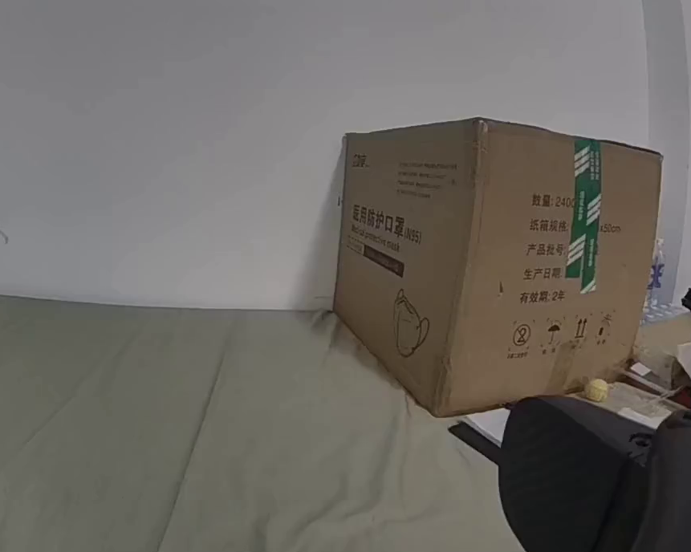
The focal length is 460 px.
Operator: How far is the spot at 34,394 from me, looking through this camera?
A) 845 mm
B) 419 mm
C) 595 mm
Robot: C
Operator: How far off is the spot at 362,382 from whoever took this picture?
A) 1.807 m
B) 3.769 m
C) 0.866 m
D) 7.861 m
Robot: C
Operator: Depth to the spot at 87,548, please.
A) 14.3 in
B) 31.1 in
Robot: A
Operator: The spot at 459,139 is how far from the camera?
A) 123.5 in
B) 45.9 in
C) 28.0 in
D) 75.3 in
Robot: C
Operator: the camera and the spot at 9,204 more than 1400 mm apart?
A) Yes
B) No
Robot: B
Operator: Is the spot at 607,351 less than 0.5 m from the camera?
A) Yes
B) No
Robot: B
